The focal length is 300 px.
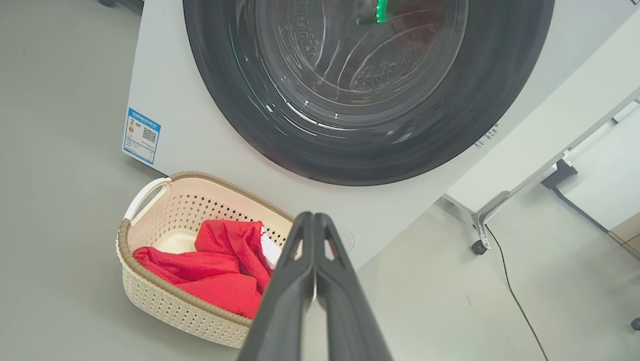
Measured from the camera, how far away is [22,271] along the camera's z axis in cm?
36.1

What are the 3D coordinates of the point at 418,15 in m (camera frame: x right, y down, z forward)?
(0.147, -0.244, 0.444)

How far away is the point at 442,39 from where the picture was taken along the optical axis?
0.439m

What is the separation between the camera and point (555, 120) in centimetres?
109.5

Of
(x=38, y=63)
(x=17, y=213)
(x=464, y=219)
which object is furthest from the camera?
(x=464, y=219)

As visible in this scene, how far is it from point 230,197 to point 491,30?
0.470 meters

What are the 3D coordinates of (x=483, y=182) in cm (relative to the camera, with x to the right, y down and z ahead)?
(68.8, 1.0, 125.3)

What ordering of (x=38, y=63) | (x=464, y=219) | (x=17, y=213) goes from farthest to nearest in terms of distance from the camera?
1. (x=464, y=219)
2. (x=38, y=63)
3. (x=17, y=213)

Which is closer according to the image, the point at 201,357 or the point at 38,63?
the point at 201,357

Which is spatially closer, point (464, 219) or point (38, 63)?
point (38, 63)

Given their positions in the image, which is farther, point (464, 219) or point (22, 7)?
point (464, 219)

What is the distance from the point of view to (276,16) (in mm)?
469

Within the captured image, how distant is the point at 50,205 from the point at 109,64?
1.509ft

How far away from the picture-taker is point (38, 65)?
23.22 inches

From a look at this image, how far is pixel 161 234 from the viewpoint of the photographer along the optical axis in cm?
48.8

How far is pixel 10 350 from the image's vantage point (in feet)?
1.004

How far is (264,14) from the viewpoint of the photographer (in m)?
0.461

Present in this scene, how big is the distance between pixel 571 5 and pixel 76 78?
909 mm

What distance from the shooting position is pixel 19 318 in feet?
1.083

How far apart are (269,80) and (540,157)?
3.822 ft

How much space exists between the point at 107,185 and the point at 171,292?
28.0 centimetres

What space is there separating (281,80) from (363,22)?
15.8 centimetres

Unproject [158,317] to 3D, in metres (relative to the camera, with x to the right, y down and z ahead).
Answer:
(-0.238, 0.202, 0.418)
